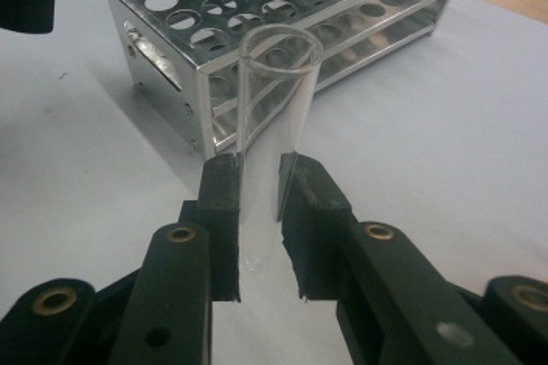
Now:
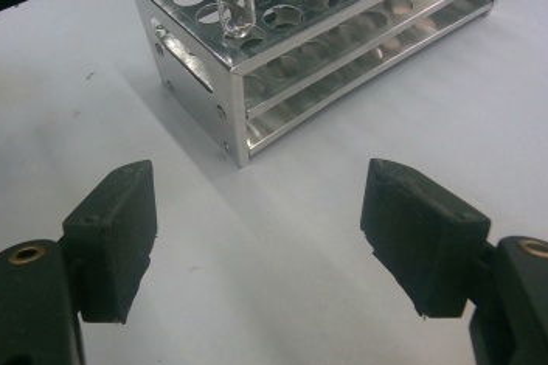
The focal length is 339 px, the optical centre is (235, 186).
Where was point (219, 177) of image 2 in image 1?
[187, 173]
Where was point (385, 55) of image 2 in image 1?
[342, 64]
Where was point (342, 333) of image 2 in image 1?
[298, 312]
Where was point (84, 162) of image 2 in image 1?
[55, 157]
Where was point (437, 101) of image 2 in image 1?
[387, 108]
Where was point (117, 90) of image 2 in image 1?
[89, 90]
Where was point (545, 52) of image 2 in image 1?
[478, 68]
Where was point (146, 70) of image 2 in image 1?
[119, 72]
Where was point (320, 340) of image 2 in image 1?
[278, 320]
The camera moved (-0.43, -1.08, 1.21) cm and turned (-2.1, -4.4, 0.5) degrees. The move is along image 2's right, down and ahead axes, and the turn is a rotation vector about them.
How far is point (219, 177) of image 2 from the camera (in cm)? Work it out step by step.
Match in image 1: (187, 173)
Lens distortion: small
Corrected for the turn = (187, 173) rotated by (2.1, 4.4, -0.5) degrees = (213, 161)
Shift in y = 161 - 177 = -16 px
Pixels from centre = 161 - 186 = -25 px
Depth = (focal length · move down - pixels from centre · move ahead) / shift = (339 · (-1.08) - (-25) · 1.21) / (-16) = (-366.12 - (-30.25)) / (-16) = -335.87 / (-16) = 21.0 cm
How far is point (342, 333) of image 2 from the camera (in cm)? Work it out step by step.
Match in image 1: (298, 312)
Lens distortion: small
Corrected for the turn = (298, 312) rotated by (2.1, 4.4, -0.5) degrees = (325, 299)
Shift in y = 299 - 333 = -34 px
Pixels from centre = 299 - 186 = 113 px
Depth = (focal length · move down - pixels from centre · move ahead) / shift = (339 · (-1.08) - 113 · 1.21) / (-34) = (-366.12 - 136.73) / (-34) = -502.85 / (-34) = 14.8 cm
